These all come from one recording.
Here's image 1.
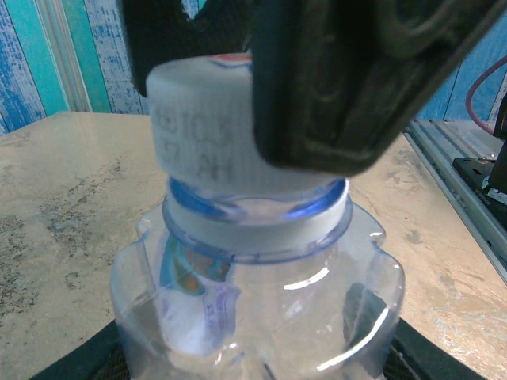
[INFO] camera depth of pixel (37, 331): 215 mm
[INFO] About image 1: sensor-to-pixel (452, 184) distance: 400 mm
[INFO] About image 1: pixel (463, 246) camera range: 291 mm
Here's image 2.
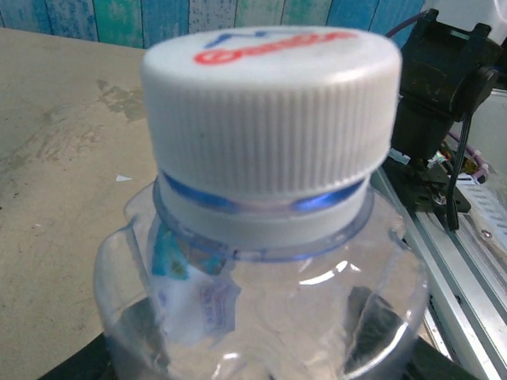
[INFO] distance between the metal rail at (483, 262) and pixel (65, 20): 707 mm
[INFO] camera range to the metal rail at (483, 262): 287 mm
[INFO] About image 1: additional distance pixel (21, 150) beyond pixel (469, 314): 265 mm
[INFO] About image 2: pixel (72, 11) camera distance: 569 mm
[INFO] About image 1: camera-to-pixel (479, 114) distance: 594 mm
